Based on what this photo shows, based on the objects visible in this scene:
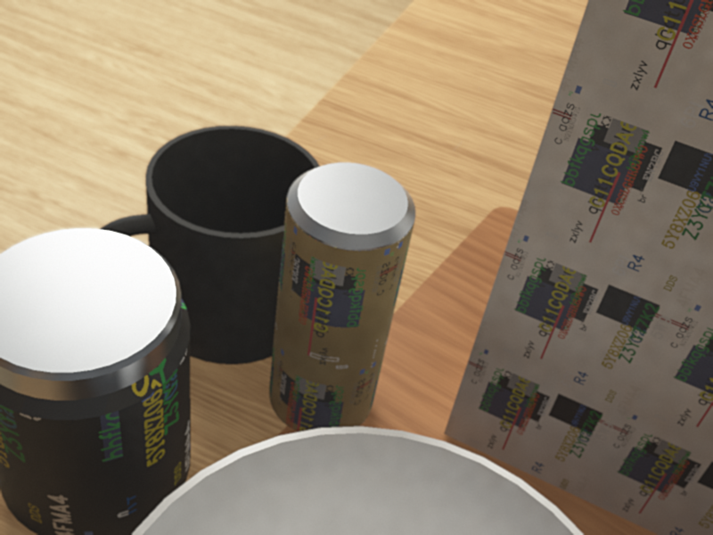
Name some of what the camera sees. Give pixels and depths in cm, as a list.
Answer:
- jar (91, 382): 30.7 cm

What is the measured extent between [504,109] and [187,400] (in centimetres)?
39.4

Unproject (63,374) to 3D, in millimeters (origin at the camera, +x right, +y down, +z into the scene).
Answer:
(-100, 37, 303)

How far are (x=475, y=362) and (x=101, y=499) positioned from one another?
17.1 cm

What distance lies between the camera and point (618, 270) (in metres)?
0.338

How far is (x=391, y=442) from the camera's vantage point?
35.0cm

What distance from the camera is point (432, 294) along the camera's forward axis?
20.30 inches

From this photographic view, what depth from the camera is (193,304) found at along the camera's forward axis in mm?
432

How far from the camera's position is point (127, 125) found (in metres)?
1.640

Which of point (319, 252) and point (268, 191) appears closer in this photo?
point (319, 252)

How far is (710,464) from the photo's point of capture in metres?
0.377

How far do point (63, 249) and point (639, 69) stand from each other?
8.72 inches

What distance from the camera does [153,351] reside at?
1.044ft

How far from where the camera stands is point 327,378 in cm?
39.8

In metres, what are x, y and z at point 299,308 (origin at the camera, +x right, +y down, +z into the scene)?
(-0.024, 0.018, 0.375)

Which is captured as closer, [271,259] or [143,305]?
[143,305]

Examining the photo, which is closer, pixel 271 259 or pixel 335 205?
pixel 335 205

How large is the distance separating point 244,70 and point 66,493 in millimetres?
1562
